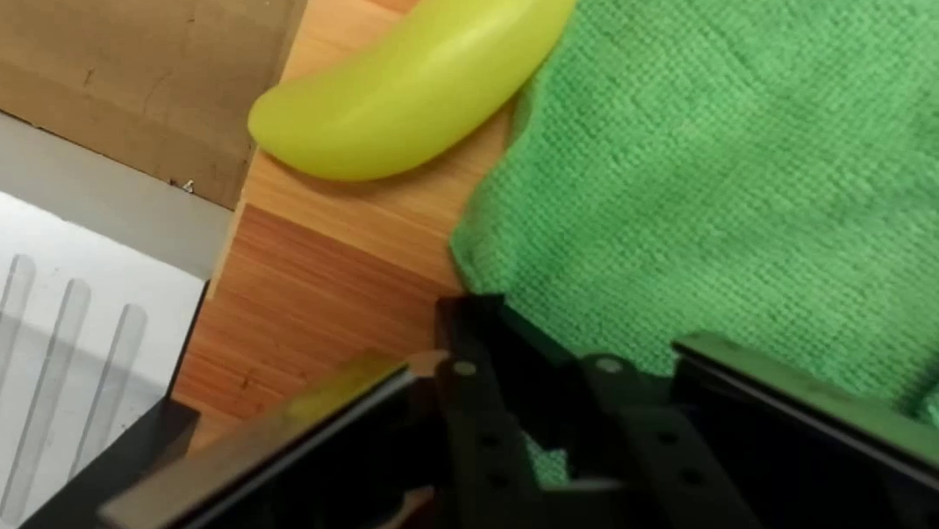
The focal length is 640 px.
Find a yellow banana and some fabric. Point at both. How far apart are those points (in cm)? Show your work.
Yellow banana: pixel (422, 76), depth ≈ 14.1 cm
Fabric: pixel (710, 156), depth ≈ 15.8 cm
Difference across the image ≈ 7.3 cm
Depth difference = 15.8 − 14.1 = 1.7 cm
Total distance = √(difference across the image² + depth difference²) = √(7.3² + 1.7²) = 7.5 cm
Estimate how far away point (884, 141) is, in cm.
15.1
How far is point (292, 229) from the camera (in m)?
0.178
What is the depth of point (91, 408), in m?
0.196
